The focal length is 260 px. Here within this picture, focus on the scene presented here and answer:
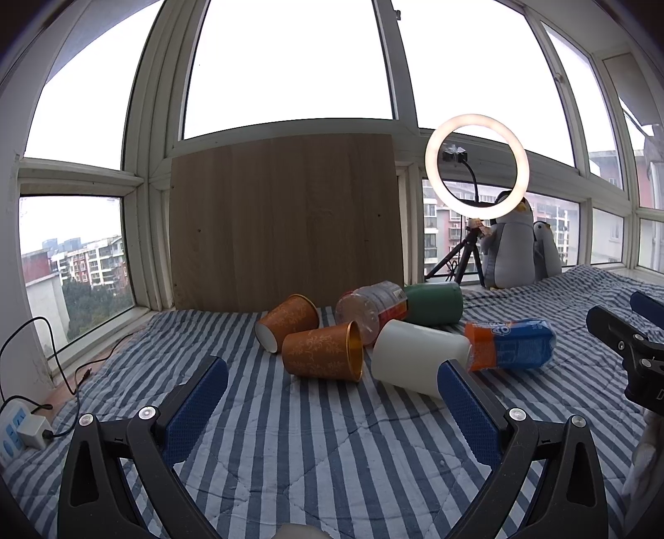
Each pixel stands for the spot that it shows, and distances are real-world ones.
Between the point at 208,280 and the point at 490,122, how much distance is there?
73.3cm

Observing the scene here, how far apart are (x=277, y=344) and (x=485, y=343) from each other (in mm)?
274

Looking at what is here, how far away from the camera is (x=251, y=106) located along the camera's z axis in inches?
21.21

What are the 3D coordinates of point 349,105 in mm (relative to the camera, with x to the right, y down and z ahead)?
(42, -470, 557)

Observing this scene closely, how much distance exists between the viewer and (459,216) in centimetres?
63.3

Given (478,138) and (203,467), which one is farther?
(478,138)

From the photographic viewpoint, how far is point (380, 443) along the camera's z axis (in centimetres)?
19.3

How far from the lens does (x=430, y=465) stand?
0.520ft

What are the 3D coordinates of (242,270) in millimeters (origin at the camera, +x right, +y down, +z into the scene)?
(-203, -28, 548)

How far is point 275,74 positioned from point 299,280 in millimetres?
582

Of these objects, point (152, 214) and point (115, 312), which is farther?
point (152, 214)

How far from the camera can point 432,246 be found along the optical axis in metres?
0.68

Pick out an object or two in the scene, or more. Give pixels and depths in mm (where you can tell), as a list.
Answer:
- power strip (12, 433)
- orange patterned cup (322, 352): 273 mm
- lit ring light (477, 166)
- blue-and-white striped quilt (315, 447): 193 mm
- white cup (415, 356): 239 mm
- clear plastic bottle (369, 309)

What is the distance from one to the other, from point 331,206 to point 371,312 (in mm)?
292

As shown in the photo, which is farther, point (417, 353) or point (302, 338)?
point (302, 338)

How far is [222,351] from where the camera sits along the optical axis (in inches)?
14.45

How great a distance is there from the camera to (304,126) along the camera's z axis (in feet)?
1.77

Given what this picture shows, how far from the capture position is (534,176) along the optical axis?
0.60 m
